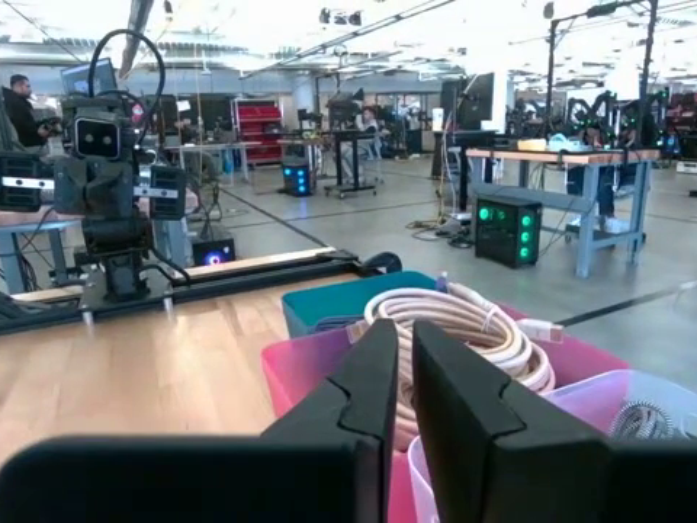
Looking through the camera, the spot at (279, 375) is about 0.42m away.
The distance between the lens and the spot at (524, 291) is 3.02m.
Looking through the camera, the spot at (355, 286) is about 0.59m away.
